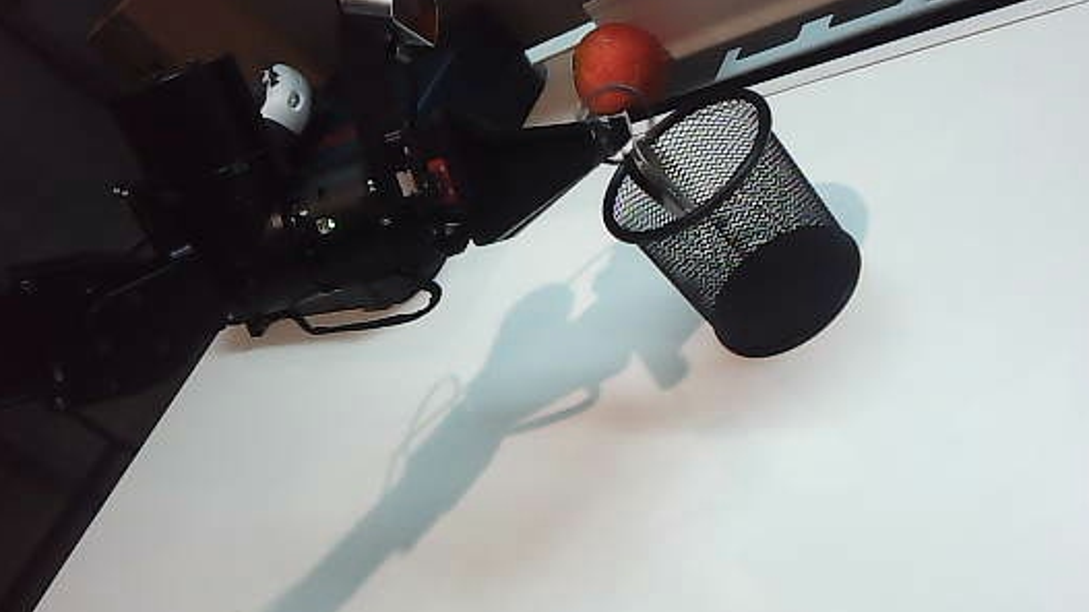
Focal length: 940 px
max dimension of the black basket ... 5.1 inches
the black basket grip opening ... 3.1 inches
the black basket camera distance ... 16.9 inches
